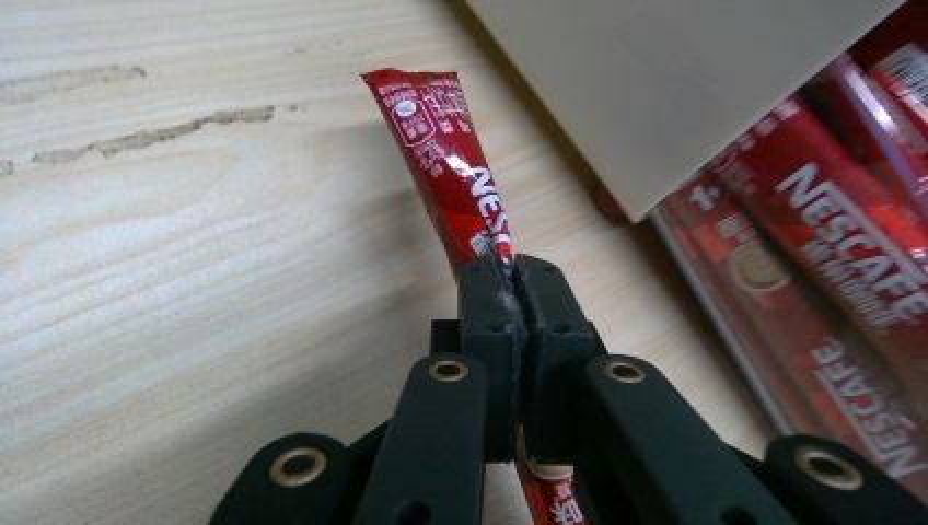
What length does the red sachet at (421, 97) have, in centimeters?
approximately 5 centimeters
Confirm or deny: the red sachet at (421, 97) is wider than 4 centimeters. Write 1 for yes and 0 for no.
0
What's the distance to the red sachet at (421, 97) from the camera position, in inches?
approximately 4 inches
